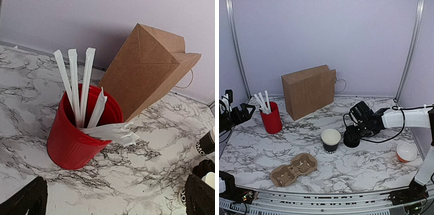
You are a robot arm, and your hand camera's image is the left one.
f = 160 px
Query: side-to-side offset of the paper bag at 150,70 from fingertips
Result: right by 6.9 cm
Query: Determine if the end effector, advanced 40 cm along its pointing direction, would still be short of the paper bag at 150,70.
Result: no
